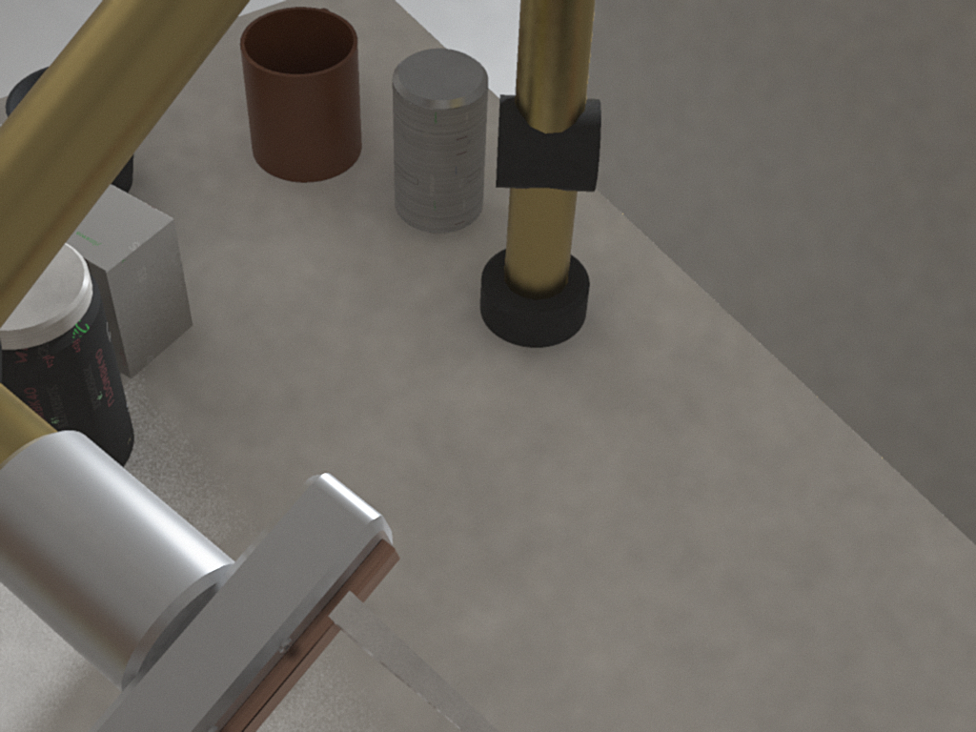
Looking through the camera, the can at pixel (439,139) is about 0.969 m away.
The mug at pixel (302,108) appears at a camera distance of 1.019 m.
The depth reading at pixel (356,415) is 0.925 m.
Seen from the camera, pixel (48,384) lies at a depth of 0.789 m.
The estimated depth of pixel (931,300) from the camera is 1.217 m.
